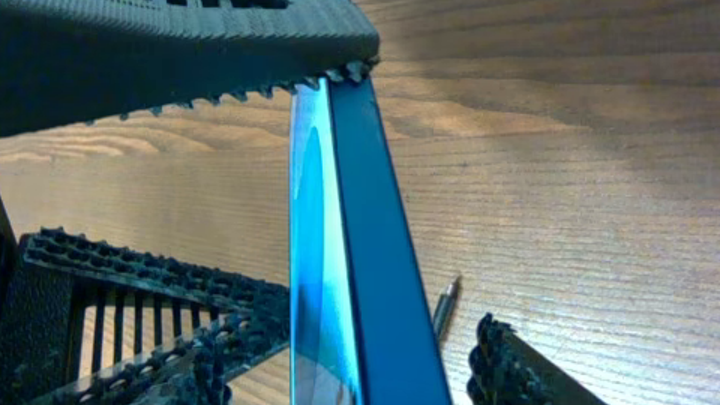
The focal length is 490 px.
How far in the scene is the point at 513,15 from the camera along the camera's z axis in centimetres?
26.3

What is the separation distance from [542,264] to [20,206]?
0.622 m

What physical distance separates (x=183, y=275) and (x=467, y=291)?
0.542 feet

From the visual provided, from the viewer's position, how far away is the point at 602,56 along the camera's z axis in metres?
0.236

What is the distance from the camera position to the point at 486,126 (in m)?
0.263

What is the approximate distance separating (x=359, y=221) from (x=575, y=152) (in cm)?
20.7

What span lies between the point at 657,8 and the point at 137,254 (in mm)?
240

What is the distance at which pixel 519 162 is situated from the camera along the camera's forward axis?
251 mm

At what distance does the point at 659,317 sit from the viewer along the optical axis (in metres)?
0.210

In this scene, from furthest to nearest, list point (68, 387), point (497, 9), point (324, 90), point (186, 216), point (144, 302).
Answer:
point (186, 216) → point (497, 9) → point (144, 302) → point (68, 387) → point (324, 90)

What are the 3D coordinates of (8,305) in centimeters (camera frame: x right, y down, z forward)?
(-8.6, 2.5, 11.3)

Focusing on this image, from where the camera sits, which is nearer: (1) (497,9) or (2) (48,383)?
(2) (48,383)

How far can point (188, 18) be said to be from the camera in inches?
2.26

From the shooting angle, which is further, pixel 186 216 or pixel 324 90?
pixel 186 216

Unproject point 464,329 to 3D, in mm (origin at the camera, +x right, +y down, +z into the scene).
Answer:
(54, 66, 255)

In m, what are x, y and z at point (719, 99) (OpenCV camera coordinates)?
(0.149, -0.043, 0.209)

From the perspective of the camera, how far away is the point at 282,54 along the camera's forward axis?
6.5cm

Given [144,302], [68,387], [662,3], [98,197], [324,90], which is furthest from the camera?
[98,197]

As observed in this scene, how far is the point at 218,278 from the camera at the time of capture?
0.134 meters

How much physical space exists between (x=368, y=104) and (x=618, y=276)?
192 mm

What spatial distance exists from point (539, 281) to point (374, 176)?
0.651 feet

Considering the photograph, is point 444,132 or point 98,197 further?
point 98,197

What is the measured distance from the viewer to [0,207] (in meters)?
0.118
